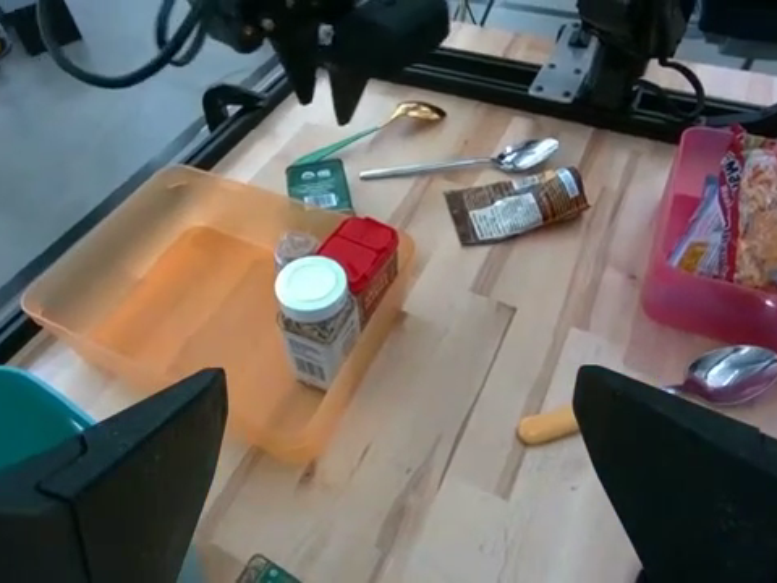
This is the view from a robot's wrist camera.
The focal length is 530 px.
1. From the tips of the fingers, how far is it to the white cap near <313, 277>? (Unit: cm)
22.4 centimeters
